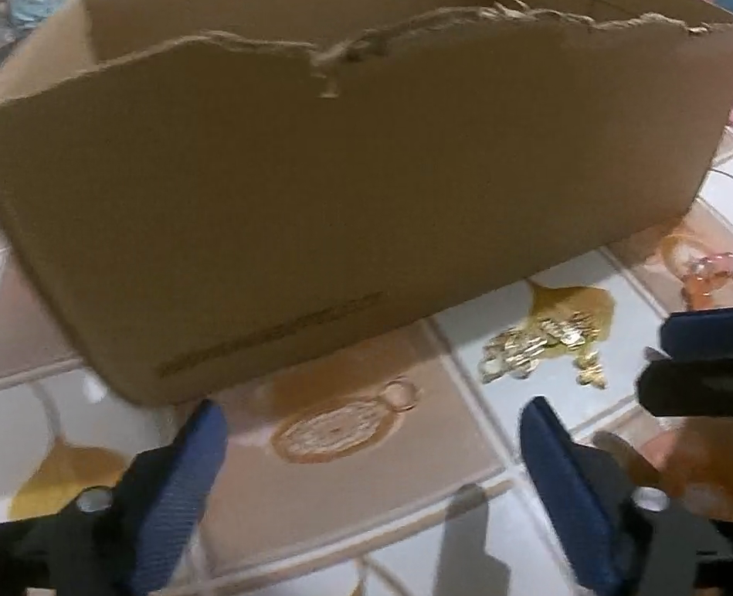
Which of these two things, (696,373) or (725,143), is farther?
(725,143)

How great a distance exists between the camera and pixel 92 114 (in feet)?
0.246

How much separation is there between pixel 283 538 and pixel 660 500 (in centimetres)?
9.9

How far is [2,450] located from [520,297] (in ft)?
0.698

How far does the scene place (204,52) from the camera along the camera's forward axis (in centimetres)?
7.7

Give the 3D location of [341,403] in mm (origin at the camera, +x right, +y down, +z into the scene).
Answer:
(-8, 35, 153)

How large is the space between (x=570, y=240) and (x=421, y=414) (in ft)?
0.315

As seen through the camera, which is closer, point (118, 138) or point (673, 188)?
point (118, 138)

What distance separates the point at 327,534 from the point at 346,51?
12.3 centimetres

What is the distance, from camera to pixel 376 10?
288 millimetres

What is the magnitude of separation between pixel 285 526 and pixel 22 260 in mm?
100

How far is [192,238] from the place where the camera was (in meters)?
0.107

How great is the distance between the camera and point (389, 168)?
117 mm

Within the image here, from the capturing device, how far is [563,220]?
6.65 inches

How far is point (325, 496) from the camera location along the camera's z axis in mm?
132

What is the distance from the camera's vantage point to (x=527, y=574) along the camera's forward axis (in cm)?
11.1

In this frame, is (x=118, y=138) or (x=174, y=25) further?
(x=174, y=25)

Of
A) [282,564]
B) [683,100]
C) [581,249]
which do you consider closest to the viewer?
[282,564]

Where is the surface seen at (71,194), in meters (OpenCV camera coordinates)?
(-0.063, -0.021, 0.085)

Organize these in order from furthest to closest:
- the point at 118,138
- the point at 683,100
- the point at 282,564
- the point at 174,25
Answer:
the point at 174,25, the point at 683,100, the point at 282,564, the point at 118,138

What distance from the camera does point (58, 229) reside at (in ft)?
0.292

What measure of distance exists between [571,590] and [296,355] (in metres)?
0.115

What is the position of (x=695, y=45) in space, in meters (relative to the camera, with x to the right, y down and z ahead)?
(0.123, -0.094, 0.127)
